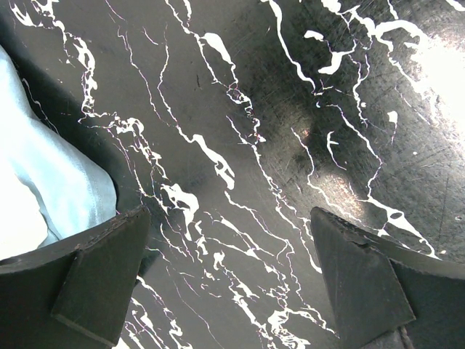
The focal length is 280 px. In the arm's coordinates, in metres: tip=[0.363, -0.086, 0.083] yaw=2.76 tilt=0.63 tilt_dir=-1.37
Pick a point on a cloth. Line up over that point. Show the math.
Cloth: at (75, 194)
Where the gripper would land: (267, 172)
Error right in the picture ≈ -0.183 m
Error up in the picture ≈ -0.042 m
Picture right, in the arm's axes = (cos(yaw), sin(yaw)) = (cos(2.76), sin(2.76)) = (-0.928, 0.372)
Picture up, in the arm's axes = (-sin(yaw), cos(yaw)) = (-0.372, -0.928)
Move = error right * picture right + error up * picture up = -0.183 * (-0.928, 0.372) + (-0.042) * (-0.372, -0.928) = (0.185, -0.029) m
Goal = tip + move = (0.363, -0.086) + (0.185, -0.029) = (0.548, -0.115) m
Length of the move = sqrt(0.185^2 + (-0.029)^2) = 0.187 m
Lined up before moving (within 0.02 m)? 0.187 >= 0.02, so no
